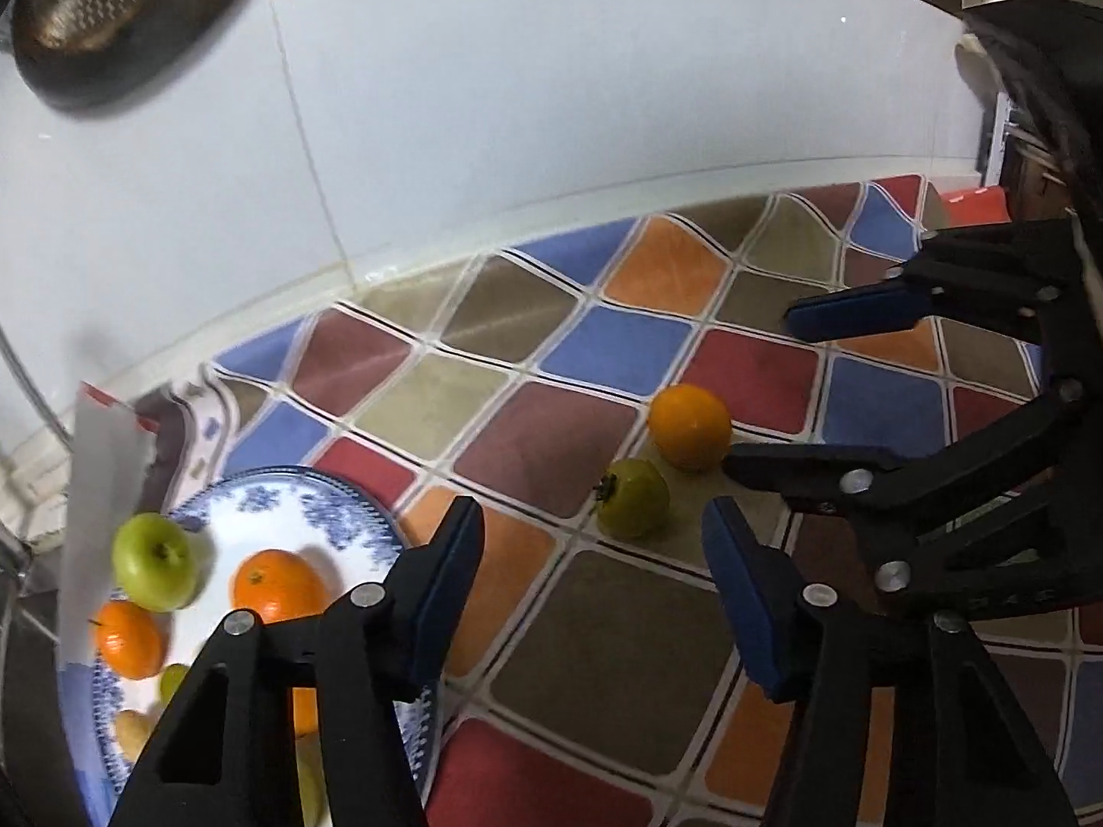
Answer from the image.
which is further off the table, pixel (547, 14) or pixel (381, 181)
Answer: Pixel (547, 14)
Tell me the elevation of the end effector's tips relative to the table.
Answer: 1.8 inches
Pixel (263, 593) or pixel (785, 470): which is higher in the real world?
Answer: Pixel (785, 470)
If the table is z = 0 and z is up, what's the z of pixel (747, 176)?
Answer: 2.0 inches
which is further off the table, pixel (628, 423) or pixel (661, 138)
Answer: Pixel (661, 138)
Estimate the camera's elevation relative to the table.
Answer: 6.2 inches
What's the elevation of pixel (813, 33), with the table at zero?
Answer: 6.9 inches
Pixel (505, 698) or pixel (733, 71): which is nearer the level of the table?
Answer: Pixel (505, 698)
